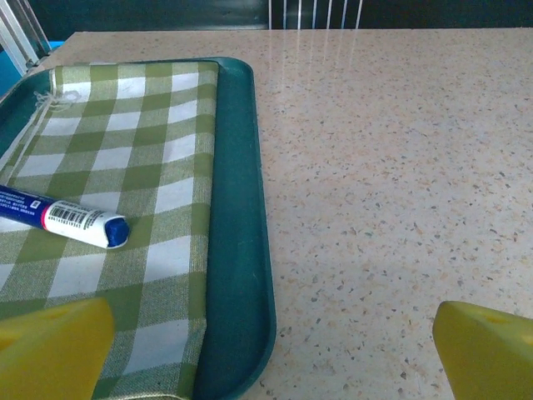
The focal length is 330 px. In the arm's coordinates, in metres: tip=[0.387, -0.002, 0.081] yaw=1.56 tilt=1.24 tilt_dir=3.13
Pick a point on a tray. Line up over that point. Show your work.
Tray: at (239, 251)
Going straight down, the gripper lands at: (270, 385)
Gap right in the picture ≈ -0.018 m
Gap up in the picture ≈ 0.067 m
Picture right, in the arm's axes = (cos(yaw), sin(yaw)) = (cos(1.56), sin(1.56)) = (0.011, 1.000)
Picture up, in the arm's axes = (-sin(yaw), cos(yaw)) = (-1.000, 0.011)
Move = gap right × picture right + gap up × picture up = -0.018 × (0.011, 1.000) + 0.067 × (-1.000, 0.011) = (-0.067, -0.017) m
Target = tip + move = (0.387, -0.002) + (-0.067, -0.017) = (0.320, -0.019) m
Distance to move = √((-0.067)² + (-0.017)²) = 0.069 m
Lined up to begin with (within 0.02 m)? 0.069 ≥ 0.02, so no
